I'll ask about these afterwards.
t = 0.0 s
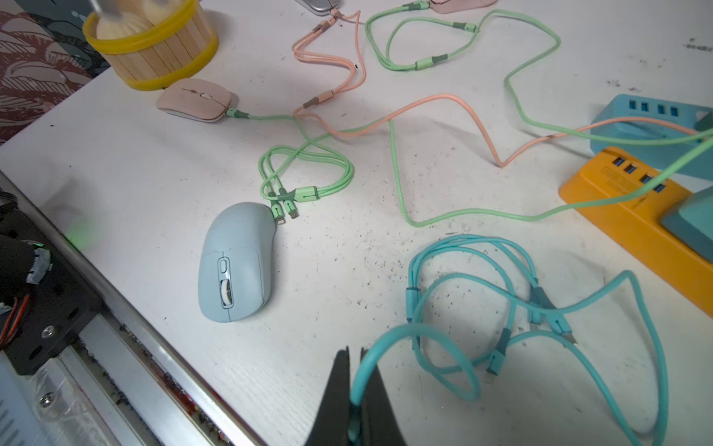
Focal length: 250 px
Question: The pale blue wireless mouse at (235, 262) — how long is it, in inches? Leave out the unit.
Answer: 4.0

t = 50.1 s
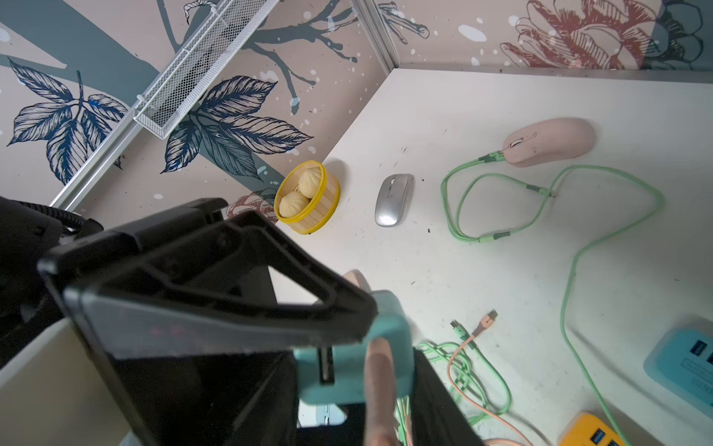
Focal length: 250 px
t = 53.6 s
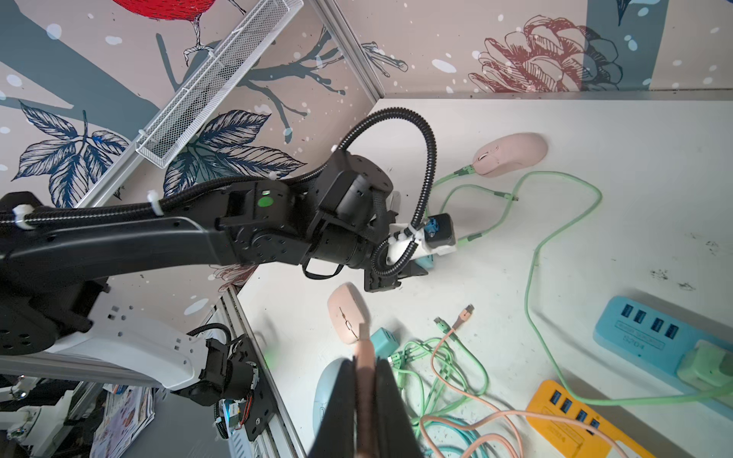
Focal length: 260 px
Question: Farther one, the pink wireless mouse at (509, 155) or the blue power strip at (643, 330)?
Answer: pink wireless mouse

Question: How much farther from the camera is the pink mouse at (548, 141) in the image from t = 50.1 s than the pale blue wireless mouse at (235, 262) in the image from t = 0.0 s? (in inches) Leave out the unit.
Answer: 6.0

